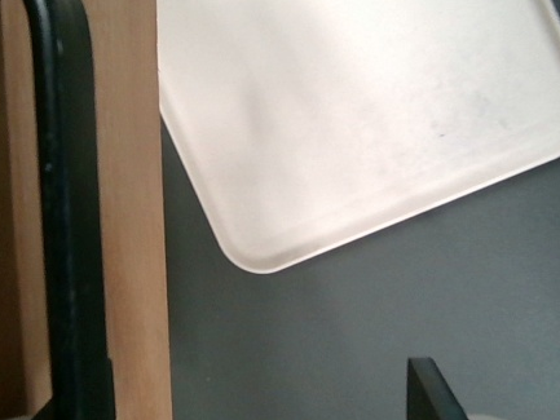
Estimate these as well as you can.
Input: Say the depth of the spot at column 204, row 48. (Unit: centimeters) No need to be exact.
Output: Roughly 38cm from the viewpoint.
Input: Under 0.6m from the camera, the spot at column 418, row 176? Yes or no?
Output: yes
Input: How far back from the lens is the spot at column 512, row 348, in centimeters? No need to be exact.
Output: 36cm.
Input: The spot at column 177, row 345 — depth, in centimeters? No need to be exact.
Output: About 42cm from the camera.
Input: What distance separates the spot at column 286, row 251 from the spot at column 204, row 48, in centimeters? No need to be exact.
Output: approx 17cm
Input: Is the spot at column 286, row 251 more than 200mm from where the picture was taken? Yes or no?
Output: yes
